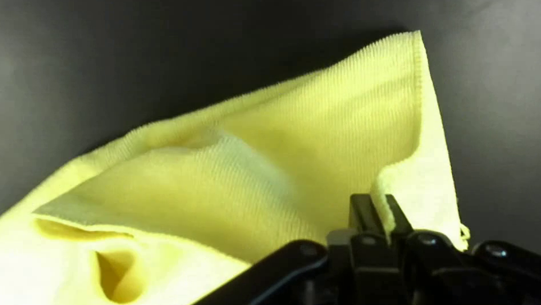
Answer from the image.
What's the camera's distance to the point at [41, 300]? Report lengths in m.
Looks like 0.263 meters.
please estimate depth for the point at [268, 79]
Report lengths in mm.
I'd say 247 millimeters.
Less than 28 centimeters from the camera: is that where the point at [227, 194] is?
Yes
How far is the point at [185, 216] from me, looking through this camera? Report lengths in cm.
I'd estimate 19.4 centimeters.
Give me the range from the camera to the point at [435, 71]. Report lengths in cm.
Roughly 24.4 centimeters from the viewpoint.
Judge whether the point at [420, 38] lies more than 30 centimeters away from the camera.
No
